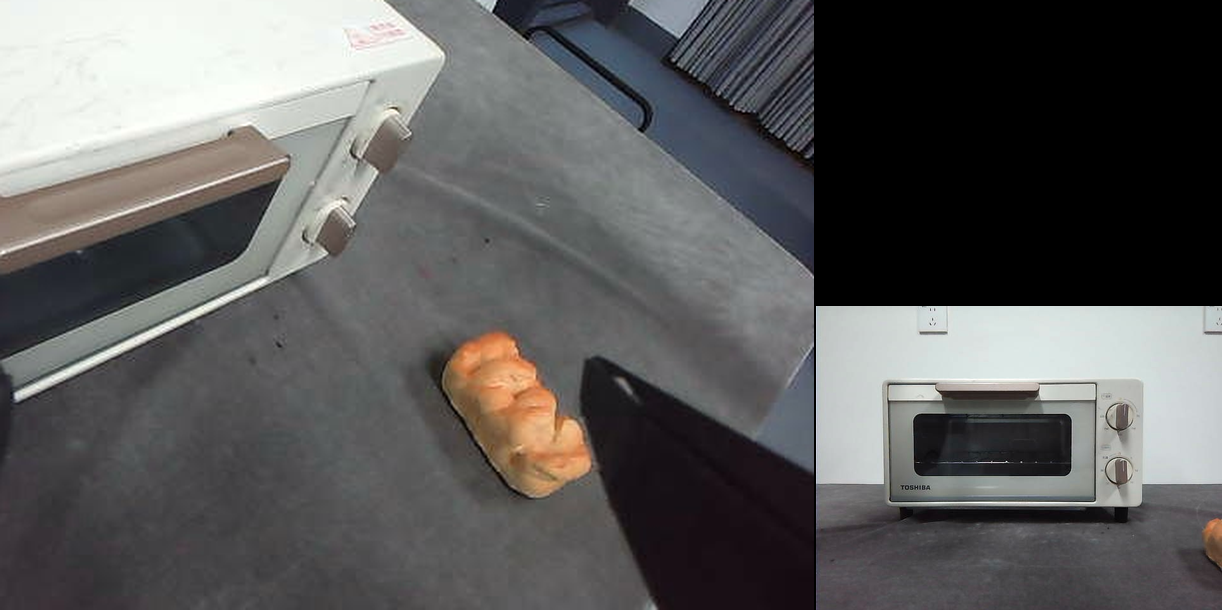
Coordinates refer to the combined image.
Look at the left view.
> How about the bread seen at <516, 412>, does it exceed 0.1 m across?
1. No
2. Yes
1. No
